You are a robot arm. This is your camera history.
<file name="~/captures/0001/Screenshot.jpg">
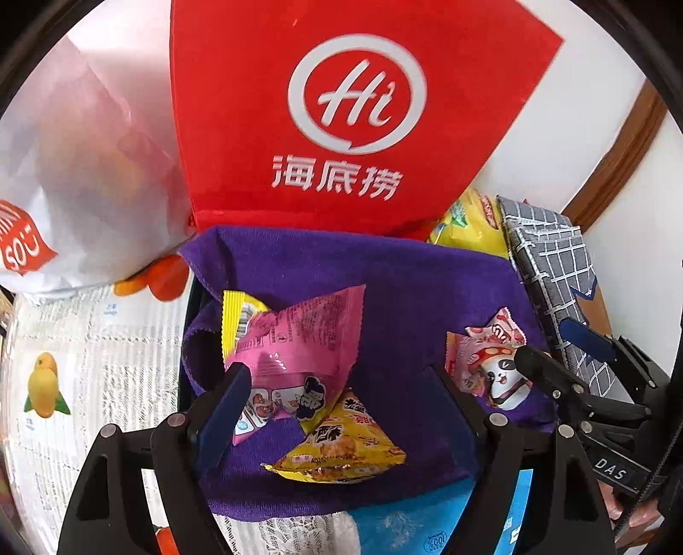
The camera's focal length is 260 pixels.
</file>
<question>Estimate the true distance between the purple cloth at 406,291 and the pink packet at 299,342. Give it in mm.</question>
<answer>140</answer>
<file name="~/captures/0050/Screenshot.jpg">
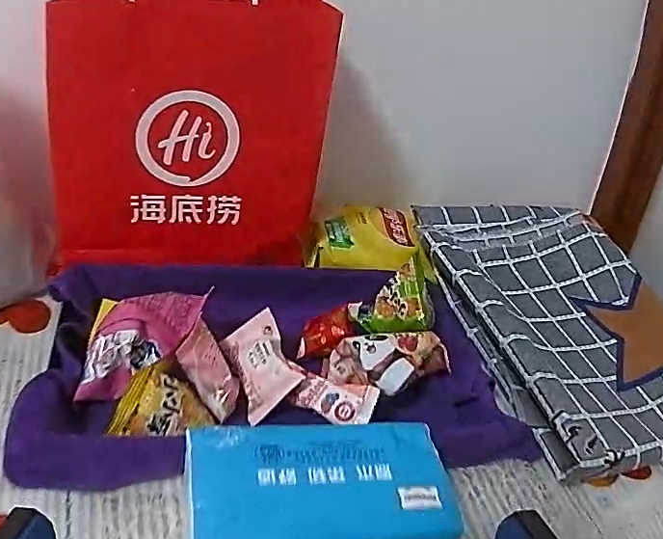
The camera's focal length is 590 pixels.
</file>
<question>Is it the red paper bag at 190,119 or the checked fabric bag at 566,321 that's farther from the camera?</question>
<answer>checked fabric bag</answer>
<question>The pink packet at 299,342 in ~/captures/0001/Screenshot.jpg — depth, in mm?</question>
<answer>138</answer>
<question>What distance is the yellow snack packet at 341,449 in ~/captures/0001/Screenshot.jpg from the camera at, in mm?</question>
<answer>112</answer>
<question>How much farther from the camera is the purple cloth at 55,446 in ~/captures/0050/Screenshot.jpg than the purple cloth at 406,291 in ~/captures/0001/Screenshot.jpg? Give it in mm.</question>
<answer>83</answer>
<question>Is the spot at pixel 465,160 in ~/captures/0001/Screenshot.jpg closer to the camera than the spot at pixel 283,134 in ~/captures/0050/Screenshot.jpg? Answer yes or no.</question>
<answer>yes</answer>
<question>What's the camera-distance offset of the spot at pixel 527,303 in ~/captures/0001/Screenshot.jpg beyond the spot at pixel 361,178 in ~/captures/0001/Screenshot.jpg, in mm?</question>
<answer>66</answer>
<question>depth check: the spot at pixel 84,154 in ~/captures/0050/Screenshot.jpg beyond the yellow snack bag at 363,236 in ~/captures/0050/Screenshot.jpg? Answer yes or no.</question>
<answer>no</answer>
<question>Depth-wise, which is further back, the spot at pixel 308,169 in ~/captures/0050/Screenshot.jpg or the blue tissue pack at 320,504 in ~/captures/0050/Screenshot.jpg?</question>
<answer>spot at pixel 308,169 in ~/captures/0050/Screenshot.jpg</answer>
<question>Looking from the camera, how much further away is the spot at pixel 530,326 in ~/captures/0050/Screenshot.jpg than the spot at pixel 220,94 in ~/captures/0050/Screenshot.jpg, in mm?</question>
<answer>90</answer>
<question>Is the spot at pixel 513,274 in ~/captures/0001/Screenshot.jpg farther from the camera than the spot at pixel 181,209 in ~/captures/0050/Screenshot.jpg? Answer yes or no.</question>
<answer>no</answer>
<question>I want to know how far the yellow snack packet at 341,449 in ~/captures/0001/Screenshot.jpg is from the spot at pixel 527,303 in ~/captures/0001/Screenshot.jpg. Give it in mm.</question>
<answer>261</answer>
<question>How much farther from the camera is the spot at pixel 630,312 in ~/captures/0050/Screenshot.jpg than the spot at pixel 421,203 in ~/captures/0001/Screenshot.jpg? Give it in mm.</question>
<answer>387</answer>
